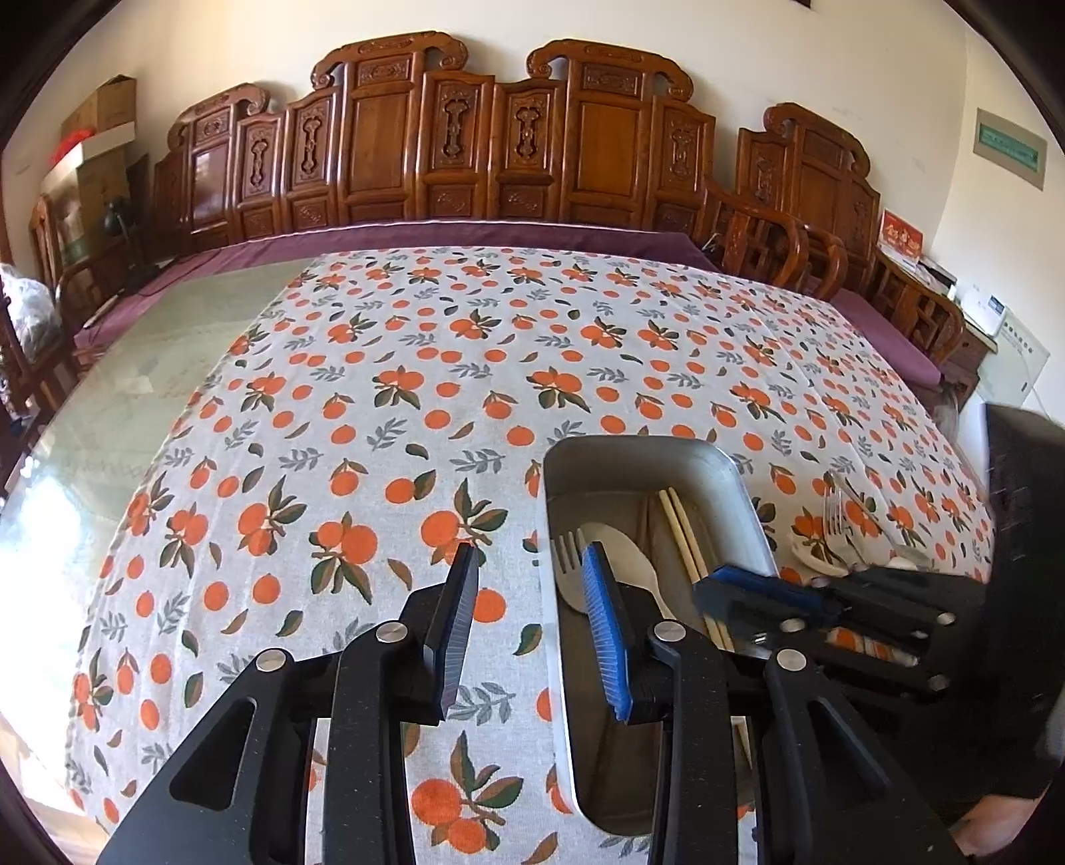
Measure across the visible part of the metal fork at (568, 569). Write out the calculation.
Real span ≈ 4.2 cm
Opposite edges: (568, 532), (568, 605)
Apparent span = 605 − 532 = 73 px
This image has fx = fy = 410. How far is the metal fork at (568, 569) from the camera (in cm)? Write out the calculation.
Depth = focal length × real span / apparent span = 410 × 4.2 / 73 = 23.6 cm
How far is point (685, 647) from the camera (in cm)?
7.3
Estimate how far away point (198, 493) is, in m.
0.244
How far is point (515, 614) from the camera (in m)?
0.217
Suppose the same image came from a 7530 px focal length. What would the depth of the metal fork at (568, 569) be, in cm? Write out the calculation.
Depth = focal length × real span / apparent span = 7530 × 4.2 / 73 = 433.2 cm
